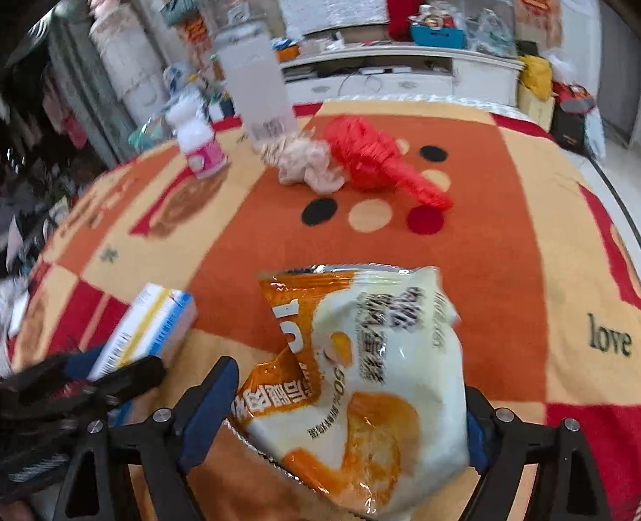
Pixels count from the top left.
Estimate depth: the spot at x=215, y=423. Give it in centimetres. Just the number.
7.7
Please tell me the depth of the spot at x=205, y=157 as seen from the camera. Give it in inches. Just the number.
12.0
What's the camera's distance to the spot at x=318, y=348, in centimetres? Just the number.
9.9
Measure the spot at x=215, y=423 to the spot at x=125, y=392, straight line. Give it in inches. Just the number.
2.3
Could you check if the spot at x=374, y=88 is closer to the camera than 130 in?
yes
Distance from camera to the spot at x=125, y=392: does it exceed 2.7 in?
yes
